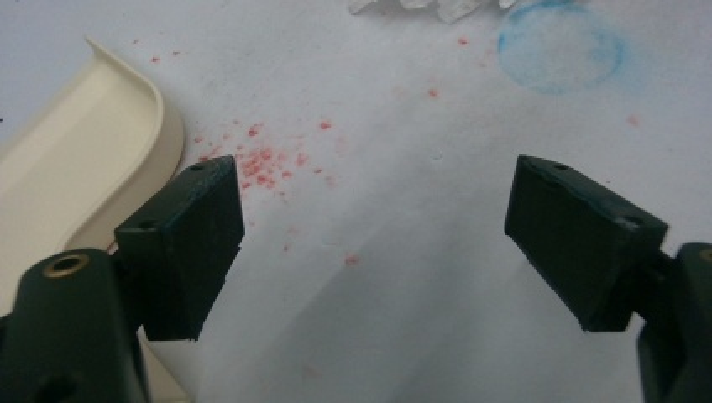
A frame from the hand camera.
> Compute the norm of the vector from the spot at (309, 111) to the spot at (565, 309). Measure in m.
0.119 meters
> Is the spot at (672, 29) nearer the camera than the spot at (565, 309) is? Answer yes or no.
no
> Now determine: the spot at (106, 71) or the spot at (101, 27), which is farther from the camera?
the spot at (101, 27)
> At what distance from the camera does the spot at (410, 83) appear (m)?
0.152 meters
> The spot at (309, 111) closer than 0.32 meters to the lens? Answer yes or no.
yes
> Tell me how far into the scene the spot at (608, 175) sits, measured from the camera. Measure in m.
0.121 meters
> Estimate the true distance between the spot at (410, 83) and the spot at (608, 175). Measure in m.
0.080 meters
